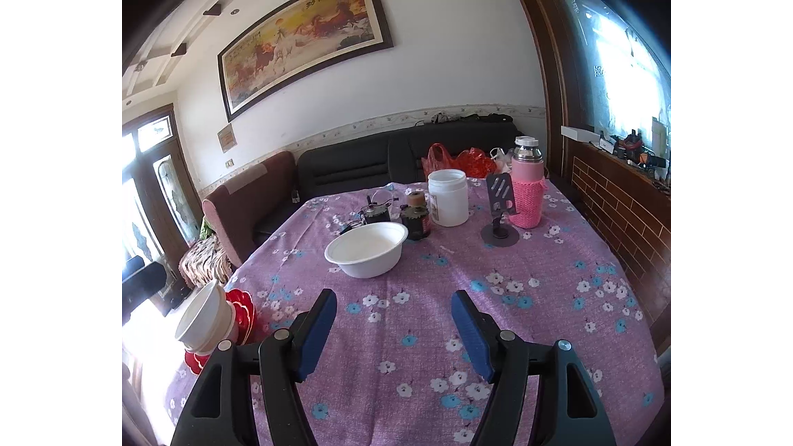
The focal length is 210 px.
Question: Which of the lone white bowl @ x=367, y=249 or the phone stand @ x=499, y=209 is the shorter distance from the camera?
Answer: phone stand

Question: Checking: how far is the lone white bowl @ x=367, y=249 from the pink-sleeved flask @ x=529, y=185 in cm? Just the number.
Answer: 34.4

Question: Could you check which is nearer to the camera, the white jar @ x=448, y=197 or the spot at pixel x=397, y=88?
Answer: white jar @ x=448, y=197

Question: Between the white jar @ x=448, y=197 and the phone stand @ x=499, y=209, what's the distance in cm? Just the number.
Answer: 10.8

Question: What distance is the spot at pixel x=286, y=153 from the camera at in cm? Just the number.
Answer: 170.7

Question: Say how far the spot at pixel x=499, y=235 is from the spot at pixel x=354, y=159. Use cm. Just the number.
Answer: 135.0

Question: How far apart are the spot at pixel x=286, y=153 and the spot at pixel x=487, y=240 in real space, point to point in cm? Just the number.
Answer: 195.1

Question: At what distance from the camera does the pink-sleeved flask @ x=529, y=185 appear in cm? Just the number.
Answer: 33.1

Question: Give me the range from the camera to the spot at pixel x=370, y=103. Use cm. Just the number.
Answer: 146.1

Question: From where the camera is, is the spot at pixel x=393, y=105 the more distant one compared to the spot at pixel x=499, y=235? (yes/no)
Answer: Yes.

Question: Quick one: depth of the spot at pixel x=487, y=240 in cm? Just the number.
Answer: 39.1

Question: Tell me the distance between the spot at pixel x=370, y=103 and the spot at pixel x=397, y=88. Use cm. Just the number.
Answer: 25.0

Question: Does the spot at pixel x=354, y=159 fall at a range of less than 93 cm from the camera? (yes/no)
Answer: No.

